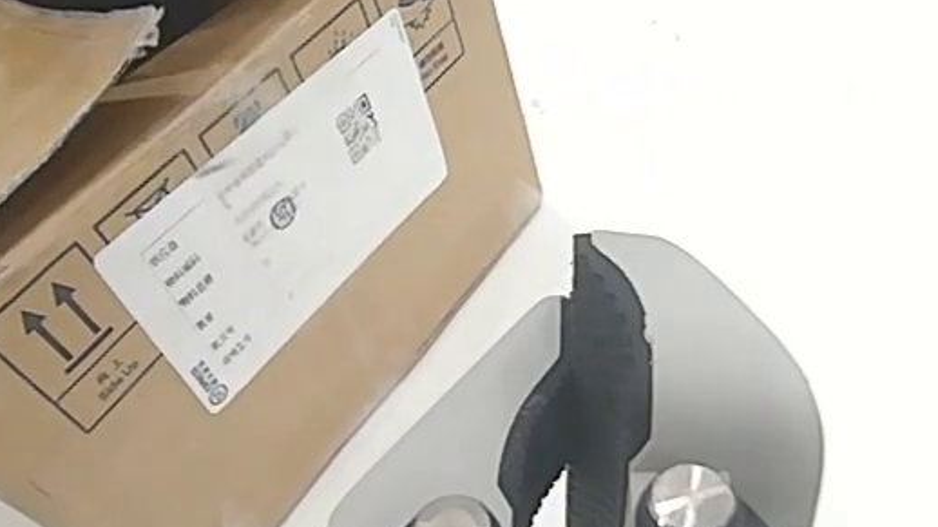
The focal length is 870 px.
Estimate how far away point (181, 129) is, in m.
0.23
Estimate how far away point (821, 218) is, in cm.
39.0
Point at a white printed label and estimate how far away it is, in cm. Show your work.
Pixel: (241, 254)
Edge pixels: (152, 337), (428, 108)
Apparent span = √((428 - 152)² + (337 - 108)²) = 359 px
Actual span ≈ 11.8 cm
Distance = focal length · actual span / apparent span = 870 · 11.8 / 359 = 28.6 cm
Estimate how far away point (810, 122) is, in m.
0.43
